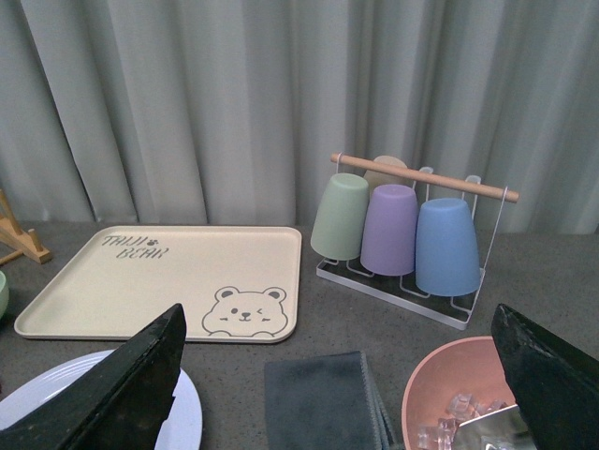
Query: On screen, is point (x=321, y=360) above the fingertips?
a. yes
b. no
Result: b
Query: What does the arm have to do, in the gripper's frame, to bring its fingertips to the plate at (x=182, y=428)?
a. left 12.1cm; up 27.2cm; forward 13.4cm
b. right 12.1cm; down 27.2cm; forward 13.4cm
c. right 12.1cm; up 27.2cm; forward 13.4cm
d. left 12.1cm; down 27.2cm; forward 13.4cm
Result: d
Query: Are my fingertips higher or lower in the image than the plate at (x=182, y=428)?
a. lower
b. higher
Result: b
